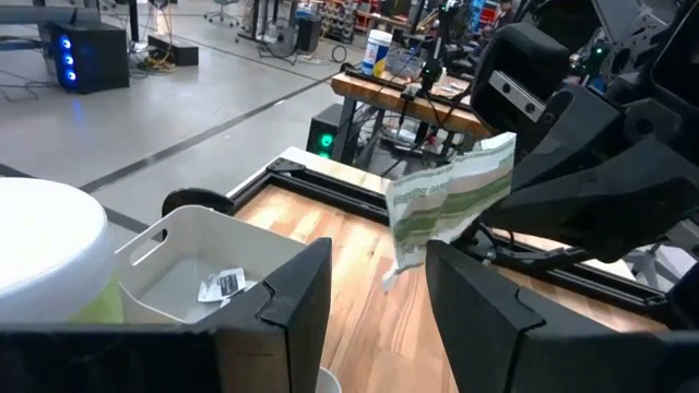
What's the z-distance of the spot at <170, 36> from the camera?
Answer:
roughly 4.09 m
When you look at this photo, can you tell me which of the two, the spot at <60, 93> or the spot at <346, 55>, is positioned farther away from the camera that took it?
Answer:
the spot at <346, 55>
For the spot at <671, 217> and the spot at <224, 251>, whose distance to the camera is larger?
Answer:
the spot at <224, 251>
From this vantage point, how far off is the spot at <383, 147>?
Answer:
roughly 2.92 m
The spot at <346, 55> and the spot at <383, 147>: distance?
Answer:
roughly 3.09 m
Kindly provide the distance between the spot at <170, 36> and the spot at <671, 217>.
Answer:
roughly 4.92 m
